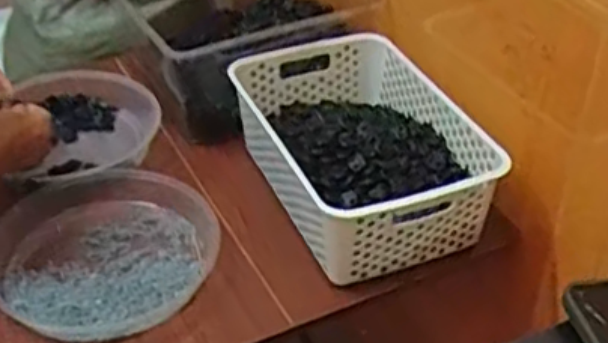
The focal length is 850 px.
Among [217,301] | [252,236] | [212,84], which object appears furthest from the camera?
[212,84]

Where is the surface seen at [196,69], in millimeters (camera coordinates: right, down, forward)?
(-133, -126, 1043)

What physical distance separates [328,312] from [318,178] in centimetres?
14.5

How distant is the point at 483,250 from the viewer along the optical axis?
937 millimetres

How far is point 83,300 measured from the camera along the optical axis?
0.851m

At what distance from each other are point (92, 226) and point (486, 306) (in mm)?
457

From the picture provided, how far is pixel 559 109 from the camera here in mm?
841

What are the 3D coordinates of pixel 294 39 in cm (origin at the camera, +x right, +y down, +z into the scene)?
(-1.2, -16.7, 107.3)

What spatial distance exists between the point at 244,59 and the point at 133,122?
0.618 ft

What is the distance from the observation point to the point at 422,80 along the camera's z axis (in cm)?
101.6

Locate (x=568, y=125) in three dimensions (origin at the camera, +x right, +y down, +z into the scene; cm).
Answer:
(26.1, -4.5, 84.1)

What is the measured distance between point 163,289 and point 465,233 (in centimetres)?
32.0

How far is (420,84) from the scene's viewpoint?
101.7 centimetres

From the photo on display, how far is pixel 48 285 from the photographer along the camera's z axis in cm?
87.0

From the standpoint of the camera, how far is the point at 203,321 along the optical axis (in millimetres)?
834

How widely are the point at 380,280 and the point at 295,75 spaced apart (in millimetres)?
312

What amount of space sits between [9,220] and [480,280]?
0.529 meters

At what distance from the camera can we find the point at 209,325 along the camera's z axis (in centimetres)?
83.0

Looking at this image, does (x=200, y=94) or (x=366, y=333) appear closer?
(x=366, y=333)

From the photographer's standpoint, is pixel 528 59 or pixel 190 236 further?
pixel 190 236

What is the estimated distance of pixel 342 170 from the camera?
0.919m

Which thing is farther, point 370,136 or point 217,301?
point 370,136

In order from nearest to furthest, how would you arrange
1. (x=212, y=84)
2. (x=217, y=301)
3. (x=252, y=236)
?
(x=217, y=301) < (x=252, y=236) < (x=212, y=84)
